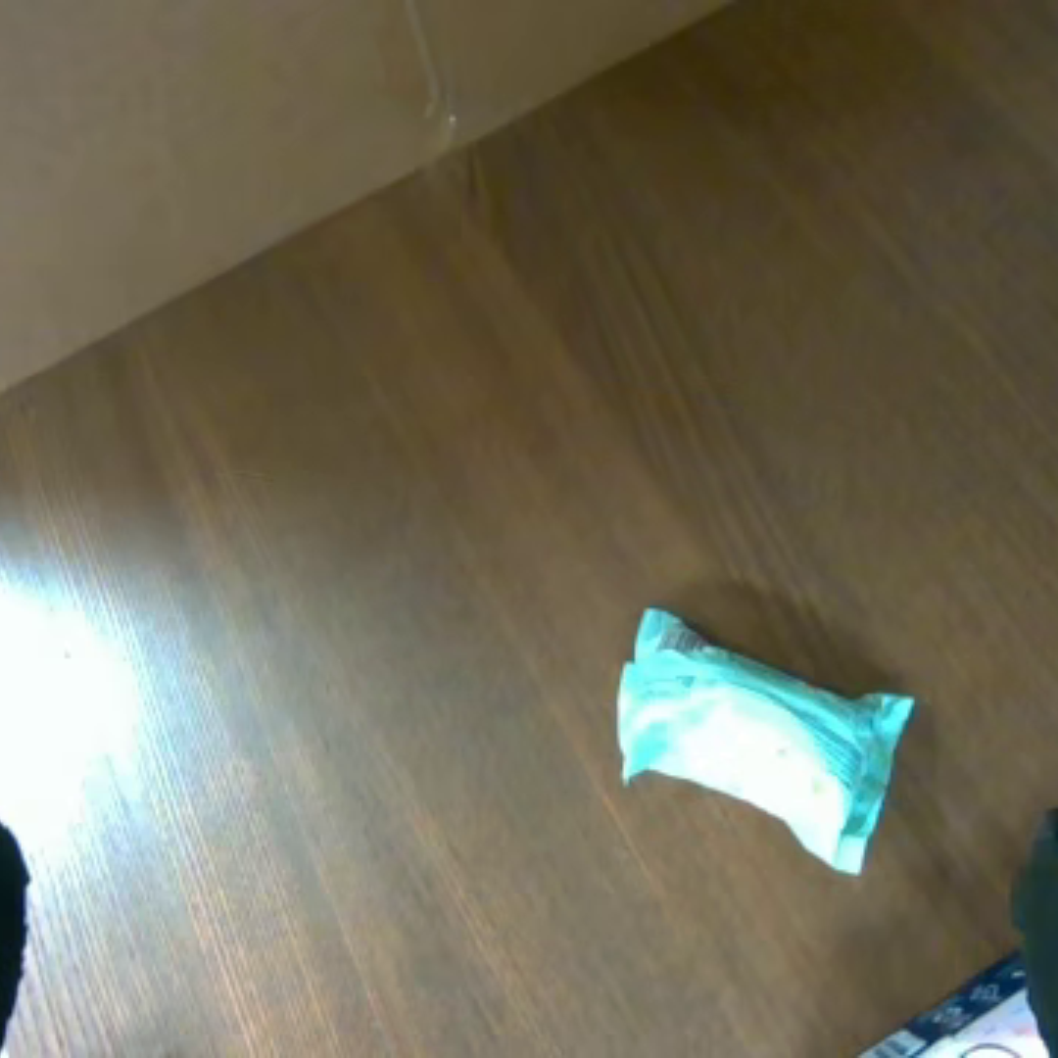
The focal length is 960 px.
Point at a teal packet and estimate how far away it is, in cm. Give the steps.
Position in the image: (736, 730)
Opposite edges: (621, 695), (884, 787)
Apparent size = √((884 - 621)² + (787 - 695)²) = 279 px
Physical size ≈ 11.3 cm
Depth = focal length · physical size / apparent size = 960 · 11.3 / 279 = 38.9 cm
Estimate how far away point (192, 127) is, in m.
0.45
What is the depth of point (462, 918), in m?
0.41
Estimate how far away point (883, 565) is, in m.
0.45
